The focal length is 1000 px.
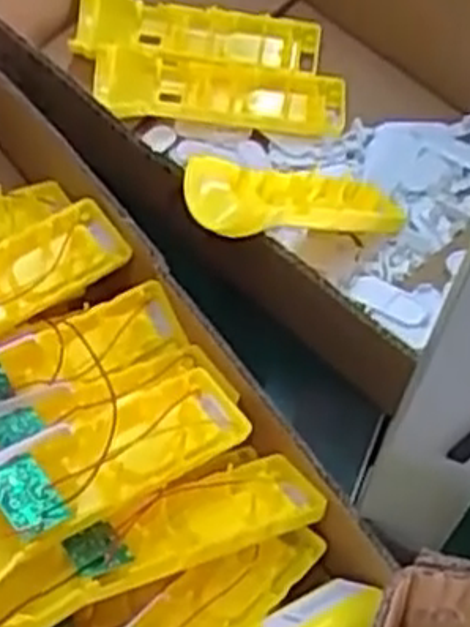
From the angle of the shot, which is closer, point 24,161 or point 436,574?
point 436,574

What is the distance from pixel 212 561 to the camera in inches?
17.51

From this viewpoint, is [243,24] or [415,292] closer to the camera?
[415,292]

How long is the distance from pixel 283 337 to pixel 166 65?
0.630 feet

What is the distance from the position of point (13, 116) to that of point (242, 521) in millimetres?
287

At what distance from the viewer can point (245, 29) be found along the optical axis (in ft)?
2.220

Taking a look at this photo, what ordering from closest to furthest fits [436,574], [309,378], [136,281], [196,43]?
[436,574] → [136,281] → [309,378] → [196,43]

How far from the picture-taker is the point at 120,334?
0.515m

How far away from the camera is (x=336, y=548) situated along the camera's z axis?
485 millimetres

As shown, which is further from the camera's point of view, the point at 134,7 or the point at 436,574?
the point at 134,7

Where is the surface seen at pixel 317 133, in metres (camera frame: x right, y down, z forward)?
(0.052, -0.114, 0.668)

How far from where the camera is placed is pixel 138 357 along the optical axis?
0.513m

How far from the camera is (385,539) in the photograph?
18.17 inches

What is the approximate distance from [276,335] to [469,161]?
16.9 cm

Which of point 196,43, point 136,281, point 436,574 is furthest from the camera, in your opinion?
point 196,43

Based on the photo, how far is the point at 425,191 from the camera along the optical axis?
0.650m

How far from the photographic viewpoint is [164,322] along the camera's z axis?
1.738 feet

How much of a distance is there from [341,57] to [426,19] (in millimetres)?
81

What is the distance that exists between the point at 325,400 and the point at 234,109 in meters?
0.198

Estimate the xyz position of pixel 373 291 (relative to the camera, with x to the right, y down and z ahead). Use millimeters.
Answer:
(82, -12, 612)

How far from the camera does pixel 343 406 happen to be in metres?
0.592

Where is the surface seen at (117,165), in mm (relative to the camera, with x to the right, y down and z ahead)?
(-68, -84, 586)
